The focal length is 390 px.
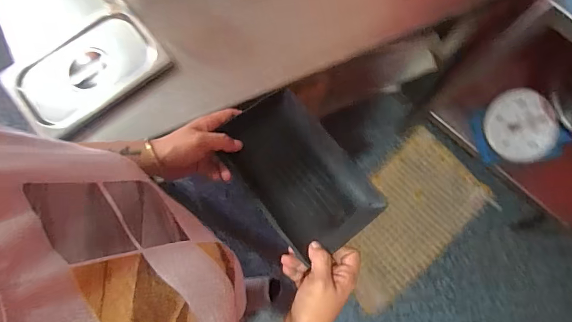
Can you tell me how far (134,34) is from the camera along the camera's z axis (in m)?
0.718

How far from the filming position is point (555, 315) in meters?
1.220

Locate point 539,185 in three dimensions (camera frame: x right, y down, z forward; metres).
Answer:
(0.851, 0.084, 1.307)

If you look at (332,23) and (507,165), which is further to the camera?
(507,165)

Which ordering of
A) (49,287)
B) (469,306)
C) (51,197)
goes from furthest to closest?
(469,306) → (51,197) → (49,287)

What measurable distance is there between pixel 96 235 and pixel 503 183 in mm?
1410

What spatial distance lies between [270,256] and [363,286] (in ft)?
1.100

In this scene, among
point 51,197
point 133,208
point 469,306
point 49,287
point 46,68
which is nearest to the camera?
point 49,287

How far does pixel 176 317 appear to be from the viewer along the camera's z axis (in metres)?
0.261

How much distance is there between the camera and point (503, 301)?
4.284ft

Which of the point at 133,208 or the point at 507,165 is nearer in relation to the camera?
the point at 133,208

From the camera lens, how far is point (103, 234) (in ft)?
0.939

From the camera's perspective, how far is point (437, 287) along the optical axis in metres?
1.378

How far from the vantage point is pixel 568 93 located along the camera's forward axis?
1141 mm

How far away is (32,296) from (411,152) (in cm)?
138.8

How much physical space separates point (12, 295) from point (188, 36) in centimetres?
63.3

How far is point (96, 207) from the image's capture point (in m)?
0.302

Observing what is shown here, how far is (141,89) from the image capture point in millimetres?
718

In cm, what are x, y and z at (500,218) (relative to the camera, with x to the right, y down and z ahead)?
(75.2, 20.2, 136.8)

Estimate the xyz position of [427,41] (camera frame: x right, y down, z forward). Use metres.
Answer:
(0.406, -0.342, 1.116)

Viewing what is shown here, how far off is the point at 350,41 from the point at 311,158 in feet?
1.152

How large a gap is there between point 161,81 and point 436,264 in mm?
1153

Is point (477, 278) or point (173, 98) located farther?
point (477, 278)
